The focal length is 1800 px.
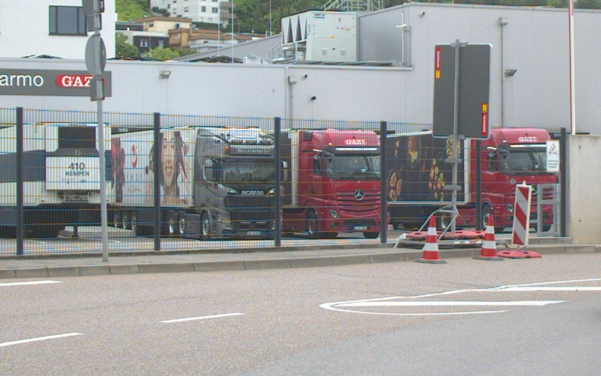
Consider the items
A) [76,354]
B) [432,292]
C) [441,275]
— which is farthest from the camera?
[441,275]

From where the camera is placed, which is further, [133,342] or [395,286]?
[395,286]

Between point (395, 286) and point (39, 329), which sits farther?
point (395, 286)

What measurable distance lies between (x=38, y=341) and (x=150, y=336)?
1335mm

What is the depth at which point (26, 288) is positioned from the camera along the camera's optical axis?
21.2 meters

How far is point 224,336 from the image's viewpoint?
16.8 metres

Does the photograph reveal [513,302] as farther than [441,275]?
No

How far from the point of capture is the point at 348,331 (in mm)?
17765

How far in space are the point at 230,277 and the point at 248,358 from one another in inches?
365

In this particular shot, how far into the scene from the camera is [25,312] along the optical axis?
60.6 ft

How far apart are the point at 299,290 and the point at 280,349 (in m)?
6.72

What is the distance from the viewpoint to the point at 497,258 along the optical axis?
29.9 m

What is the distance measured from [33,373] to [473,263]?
15972 mm

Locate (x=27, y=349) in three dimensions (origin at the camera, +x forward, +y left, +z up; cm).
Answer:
(1513, 230, -135)

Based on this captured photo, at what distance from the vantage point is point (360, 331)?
1777cm

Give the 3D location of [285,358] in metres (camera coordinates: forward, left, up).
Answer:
(15.11, 0.12, -1.42)

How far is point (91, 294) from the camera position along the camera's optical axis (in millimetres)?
20962

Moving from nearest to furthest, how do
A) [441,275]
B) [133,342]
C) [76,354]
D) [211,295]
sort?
[76,354], [133,342], [211,295], [441,275]

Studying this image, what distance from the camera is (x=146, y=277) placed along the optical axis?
933 inches

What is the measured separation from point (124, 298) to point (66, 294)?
94 cm

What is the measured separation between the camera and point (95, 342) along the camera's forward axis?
15.9m

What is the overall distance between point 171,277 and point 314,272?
108 inches

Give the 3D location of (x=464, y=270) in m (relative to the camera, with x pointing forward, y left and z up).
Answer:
(27.23, -2.48, -1.24)
